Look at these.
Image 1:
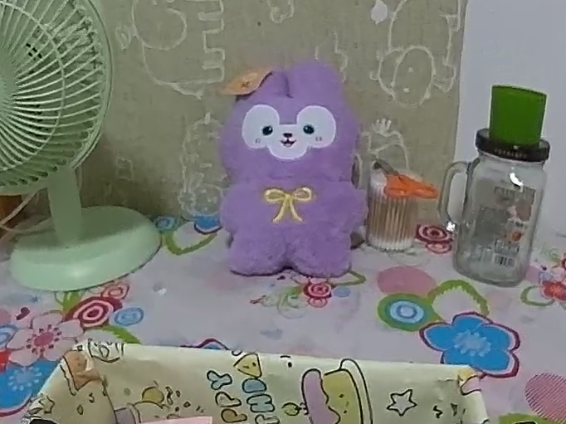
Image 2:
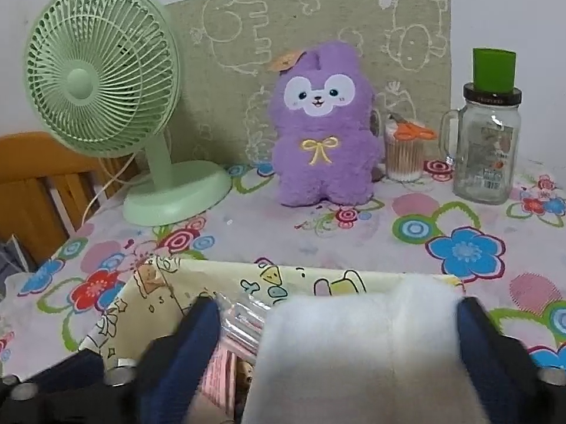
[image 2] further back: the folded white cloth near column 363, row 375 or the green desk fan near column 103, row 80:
green desk fan
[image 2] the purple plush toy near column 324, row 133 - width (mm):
126
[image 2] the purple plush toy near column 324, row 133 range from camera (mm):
427
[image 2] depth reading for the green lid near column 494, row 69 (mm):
356
